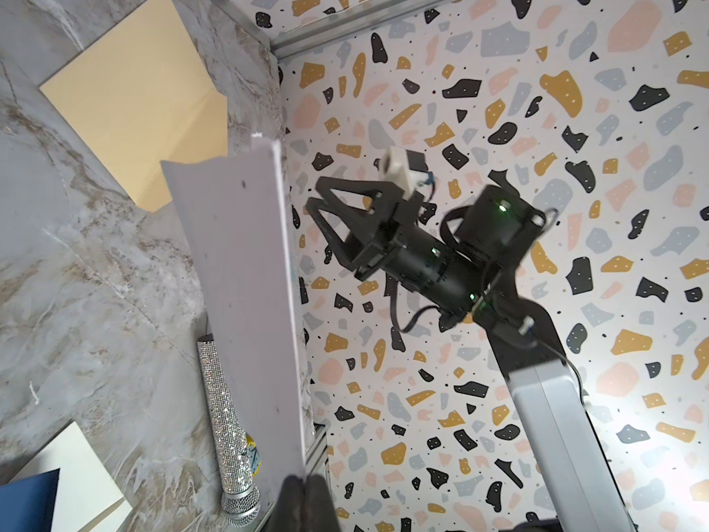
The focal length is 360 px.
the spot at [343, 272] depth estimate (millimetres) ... 717
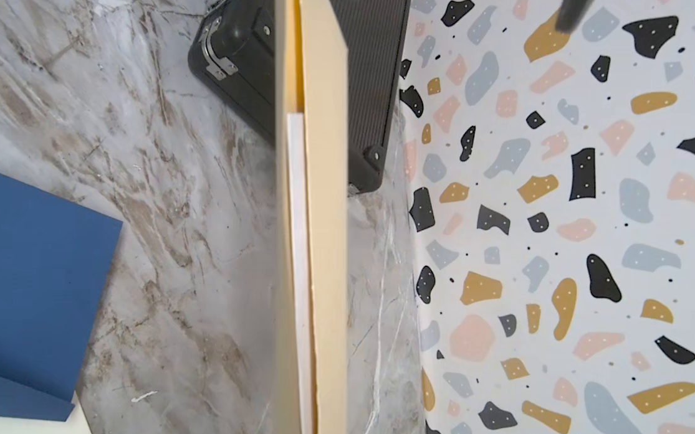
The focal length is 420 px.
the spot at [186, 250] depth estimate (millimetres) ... 297
